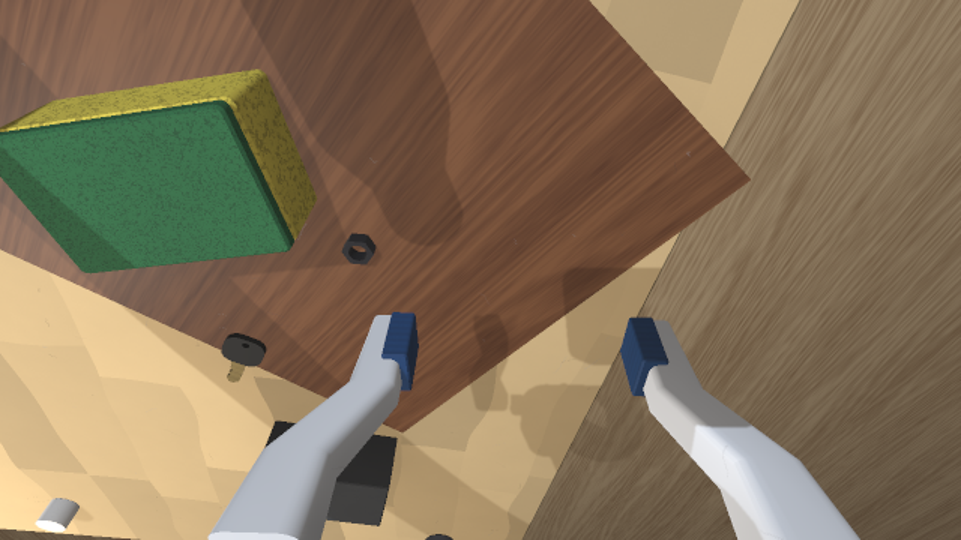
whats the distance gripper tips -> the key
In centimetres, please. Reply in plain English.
19.8 centimeters away.

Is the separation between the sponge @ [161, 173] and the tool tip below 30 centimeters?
yes

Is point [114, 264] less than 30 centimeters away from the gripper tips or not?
yes

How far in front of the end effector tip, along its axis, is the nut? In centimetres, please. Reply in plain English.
8.0 centimeters from the fingertips.

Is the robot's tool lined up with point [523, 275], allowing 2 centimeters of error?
no

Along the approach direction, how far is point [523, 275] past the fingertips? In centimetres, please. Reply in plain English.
8.4 centimeters forward.

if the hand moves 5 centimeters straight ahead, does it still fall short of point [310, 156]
yes

